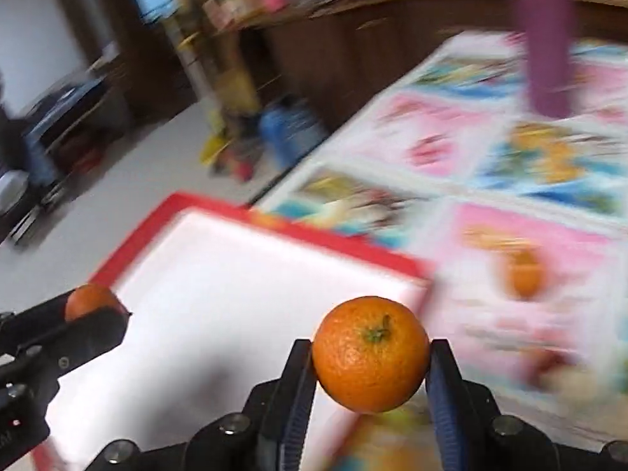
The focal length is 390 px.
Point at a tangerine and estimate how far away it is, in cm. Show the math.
Pixel: (371, 347)
Opposite edges: (312, 354), (428, 354)
Size in the image = 428 - 312 = 116 px
Physical size ~ 3.3 cm
Distance from the camera = focal length * physical size / size in the image = 390 * 3.3 / 116 = 11.1 cm
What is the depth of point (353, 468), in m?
0.18
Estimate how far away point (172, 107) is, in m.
3.30
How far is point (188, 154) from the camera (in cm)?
247.6
